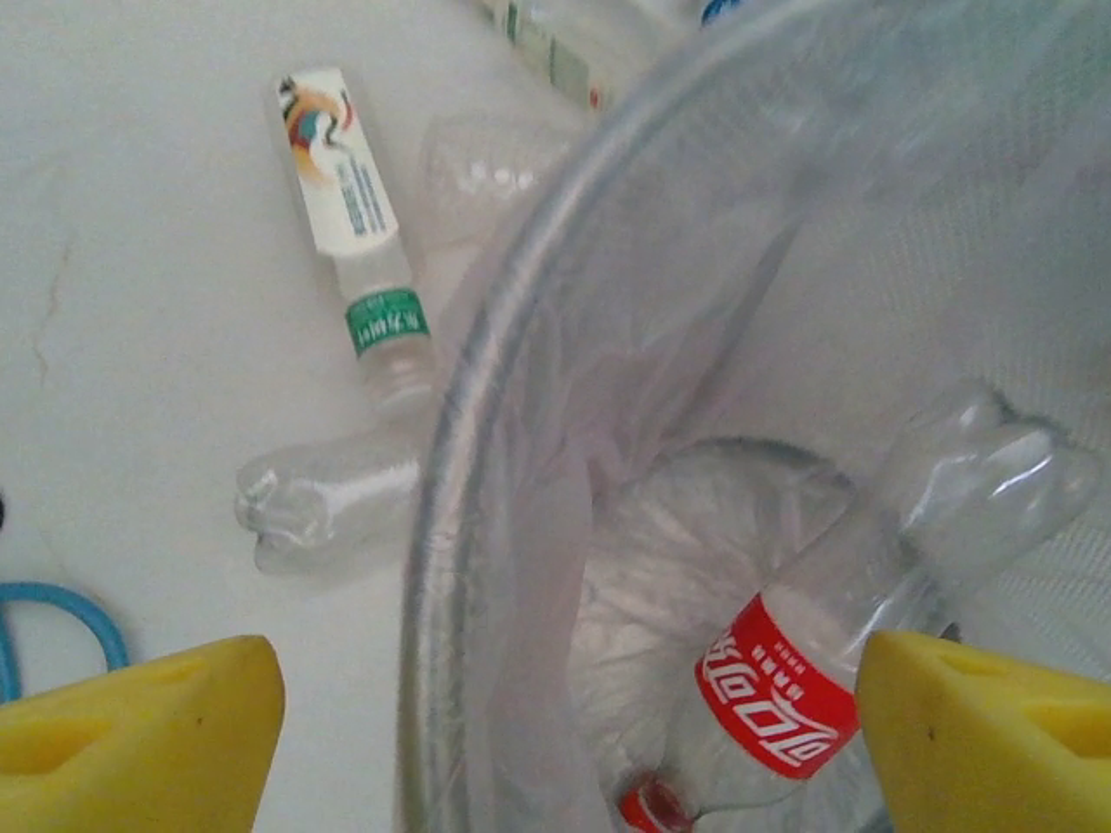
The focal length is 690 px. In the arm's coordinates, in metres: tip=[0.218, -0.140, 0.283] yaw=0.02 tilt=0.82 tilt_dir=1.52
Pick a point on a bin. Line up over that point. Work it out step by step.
Bin: pixel (842, 212)
Spot straight below the gripper: (527, 675)
Gap right in the picture ≈ 0.089 m
Gap up in the picture ≈ 0.127 m
Picture right, in the arm's axes = (cos(yaw), sin(yaw)) = (cos(0.02), sin(0.02)) = (1.000, 0.020)
Picture up, in the arm's axes = (-sin(yaw), cos(yaw)) = (-0.020, 1.000)
Move = gap right * picture right + gap up * picture up = 0.089 * (1.000, 0.020) + 0.127 * (-0.020, 1.000) = (0.086, 0.129) m
Goal = tip + move = (0.218, -0.140) + (0.086, 0.129) = (0.304, -0.011) m
Distance to move = sqrt(0.086^2 + 0.129^2) = 0.155 m
Lined up before moving (within 0.02 m)? 0.155 >= 0.02, so no
